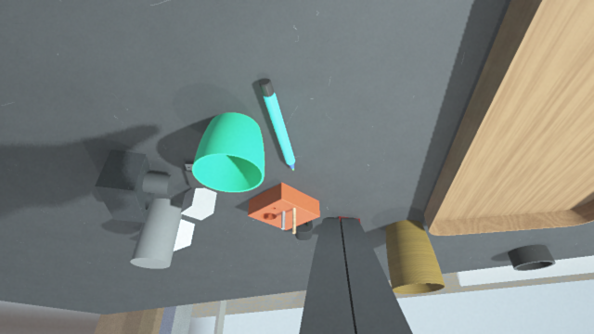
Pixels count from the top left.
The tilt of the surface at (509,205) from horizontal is 0°.
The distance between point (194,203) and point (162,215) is 6.1 cm.
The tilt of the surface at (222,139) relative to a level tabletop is 87°.
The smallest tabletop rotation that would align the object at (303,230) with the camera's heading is 1°.
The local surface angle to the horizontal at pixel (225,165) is 83°.
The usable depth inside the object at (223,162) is 4.7 cm.
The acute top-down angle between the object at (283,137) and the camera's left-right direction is 80°.
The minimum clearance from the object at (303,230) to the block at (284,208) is 0.5 cm.
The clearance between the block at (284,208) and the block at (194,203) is 4.4 cm.
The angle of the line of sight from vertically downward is 55°.
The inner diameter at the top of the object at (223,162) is 5.7 cm.
